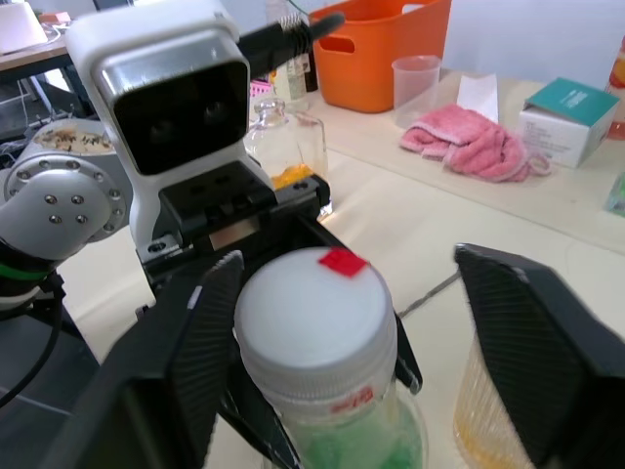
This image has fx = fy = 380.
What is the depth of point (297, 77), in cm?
65.8
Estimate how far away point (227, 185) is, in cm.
14.4
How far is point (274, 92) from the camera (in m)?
0.671
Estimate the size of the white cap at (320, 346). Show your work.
Physical size ≈ 4.2 cm
Edge pixels: (297, 250), (336, 412)
Size in the image = √((336 - 297)² + (412 - 250)²) = 167 px
